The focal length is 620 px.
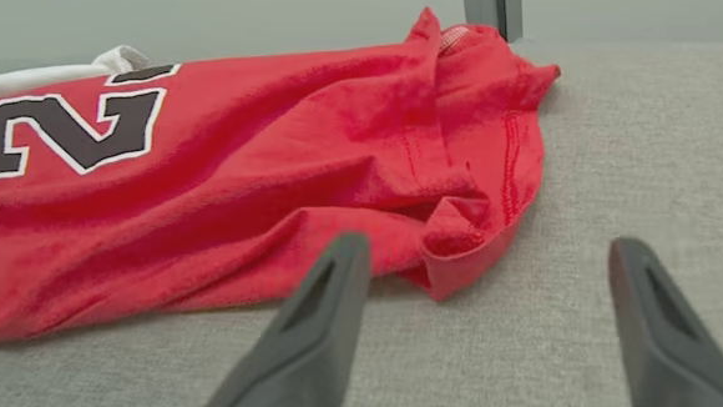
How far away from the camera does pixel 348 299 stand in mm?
95

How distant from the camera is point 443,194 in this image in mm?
224

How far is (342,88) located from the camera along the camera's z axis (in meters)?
0.281

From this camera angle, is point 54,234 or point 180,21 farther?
point 180,21

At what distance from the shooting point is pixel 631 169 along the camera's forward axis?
0.243 meters

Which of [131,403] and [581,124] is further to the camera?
[581,124]

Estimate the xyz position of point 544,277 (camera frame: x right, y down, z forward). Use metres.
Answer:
(0.063, 0.025, 0.203)

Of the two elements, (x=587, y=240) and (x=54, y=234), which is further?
(x=54, y=234)

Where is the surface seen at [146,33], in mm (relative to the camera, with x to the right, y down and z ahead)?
(-264, -215, 846)

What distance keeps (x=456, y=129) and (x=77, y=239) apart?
0.153 metres

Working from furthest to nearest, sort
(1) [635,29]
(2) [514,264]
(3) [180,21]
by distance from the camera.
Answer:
(3) [180,21] > (1) [635,29] > (2) [514,264]

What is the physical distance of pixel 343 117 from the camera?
0.276 meters

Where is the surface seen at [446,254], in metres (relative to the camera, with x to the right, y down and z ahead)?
(0.027, 0.016, 0.195)

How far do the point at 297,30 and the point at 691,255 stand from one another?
645 millimetres

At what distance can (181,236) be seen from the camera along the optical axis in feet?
0.766

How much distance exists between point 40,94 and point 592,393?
0.909 feet

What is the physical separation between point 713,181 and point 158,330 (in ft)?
0.710

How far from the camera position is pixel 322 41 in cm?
76.4

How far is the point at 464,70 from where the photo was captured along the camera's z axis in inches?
11.69

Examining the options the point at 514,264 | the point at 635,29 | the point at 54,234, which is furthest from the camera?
the point at 635,29

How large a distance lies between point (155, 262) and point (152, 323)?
0.021 metres

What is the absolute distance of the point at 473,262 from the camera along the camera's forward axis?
19.4 cm
